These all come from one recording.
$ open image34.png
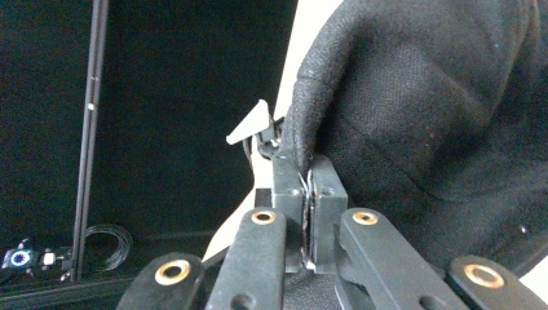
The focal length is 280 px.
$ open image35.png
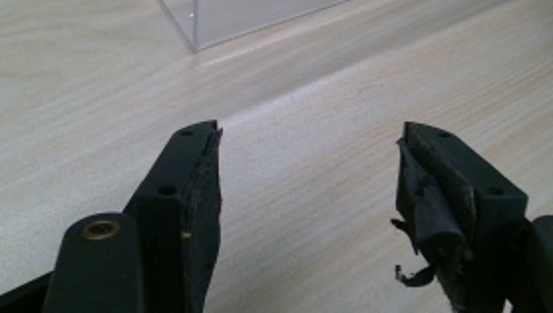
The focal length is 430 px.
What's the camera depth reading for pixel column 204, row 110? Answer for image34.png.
47.5 in
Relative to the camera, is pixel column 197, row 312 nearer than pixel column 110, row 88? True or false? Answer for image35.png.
True
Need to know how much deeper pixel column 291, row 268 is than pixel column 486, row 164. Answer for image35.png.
2.2 in
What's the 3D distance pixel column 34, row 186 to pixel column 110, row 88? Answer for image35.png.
1.7 in
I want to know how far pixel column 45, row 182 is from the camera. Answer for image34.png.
41.2 in
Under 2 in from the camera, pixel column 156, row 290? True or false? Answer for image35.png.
False
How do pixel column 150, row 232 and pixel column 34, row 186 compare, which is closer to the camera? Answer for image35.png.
Pixel column 150, row 232
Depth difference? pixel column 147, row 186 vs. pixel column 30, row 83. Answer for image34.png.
11.6 in
